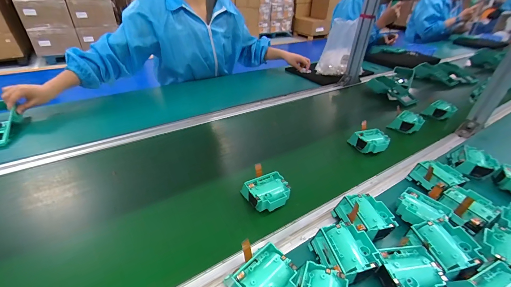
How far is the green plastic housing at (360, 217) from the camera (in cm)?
41.4
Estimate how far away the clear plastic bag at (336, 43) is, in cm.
104.5
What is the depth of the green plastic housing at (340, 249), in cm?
35.6
